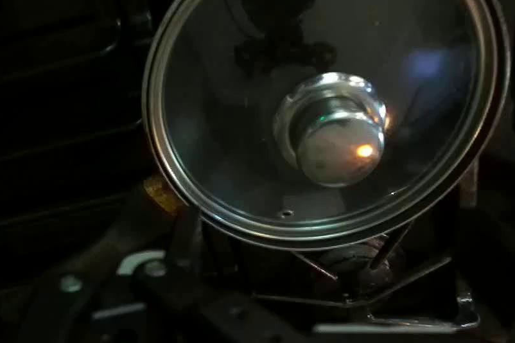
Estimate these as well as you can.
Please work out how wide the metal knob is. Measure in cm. 5.8
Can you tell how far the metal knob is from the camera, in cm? 22.8
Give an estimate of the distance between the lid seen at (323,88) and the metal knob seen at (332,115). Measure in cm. 2.0
